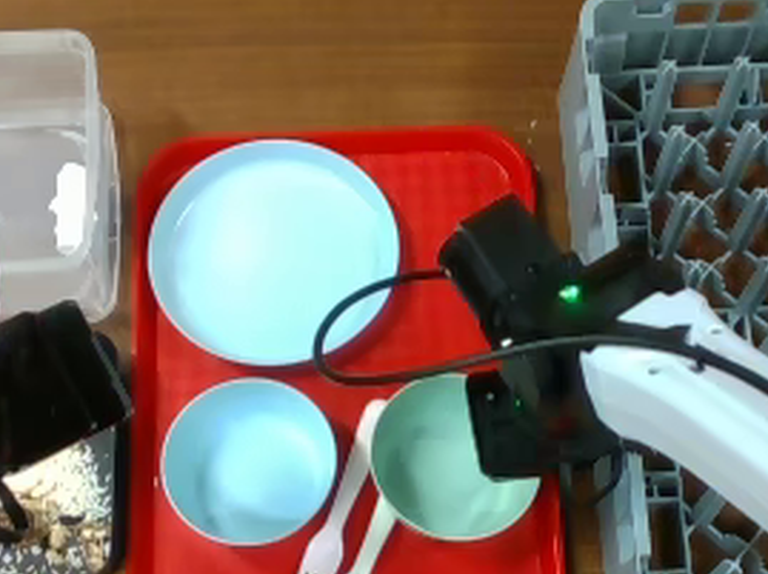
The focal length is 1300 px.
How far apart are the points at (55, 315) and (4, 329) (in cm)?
3.2
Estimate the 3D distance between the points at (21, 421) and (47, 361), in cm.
3.2
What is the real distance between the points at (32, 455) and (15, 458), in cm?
0.9
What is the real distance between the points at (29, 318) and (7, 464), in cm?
7.2
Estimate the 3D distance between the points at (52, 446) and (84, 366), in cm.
4.4
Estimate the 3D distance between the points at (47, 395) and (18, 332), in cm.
3.3
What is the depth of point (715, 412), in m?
0.544
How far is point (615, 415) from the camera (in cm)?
61.4
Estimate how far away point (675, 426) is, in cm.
57.4
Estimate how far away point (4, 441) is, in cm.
60.6
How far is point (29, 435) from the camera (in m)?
0.638
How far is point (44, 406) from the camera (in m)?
0.636
